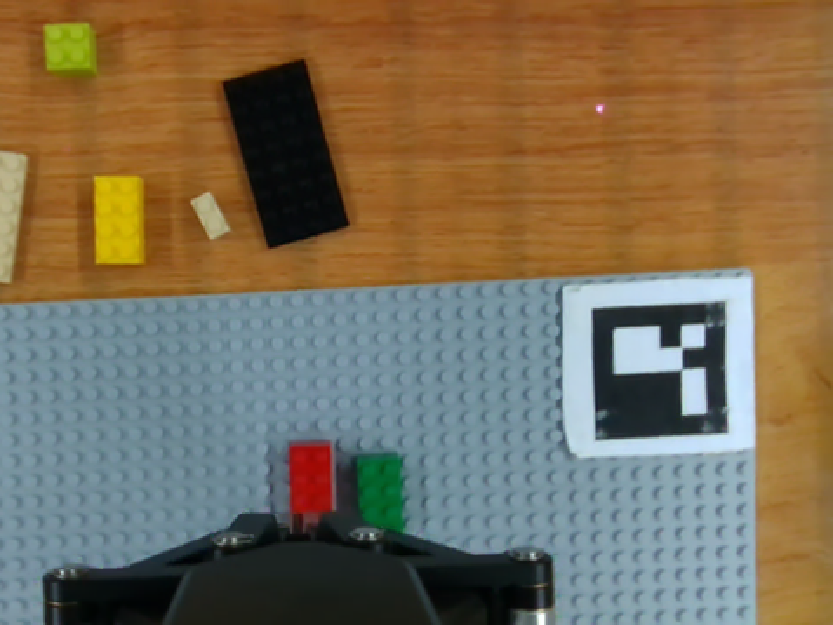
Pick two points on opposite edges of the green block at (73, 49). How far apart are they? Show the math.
True size ≈ 1.7 cm
Edges: (46, 49), (94, 49)
Apparent size = 94 - 46 = 48 px
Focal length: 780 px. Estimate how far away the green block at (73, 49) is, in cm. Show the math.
Distance from the camera = focal length * true size / apparent size = 780 * 1.7 / 48 = 27.6 cm
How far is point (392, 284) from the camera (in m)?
0.300
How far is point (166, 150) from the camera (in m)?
0.299
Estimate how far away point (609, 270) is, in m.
0.301
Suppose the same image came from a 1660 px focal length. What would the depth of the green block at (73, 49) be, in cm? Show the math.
Distance from the camera = focal length * true size / apparent size = 1660 * 1.7 / 48 = 58.8 cm
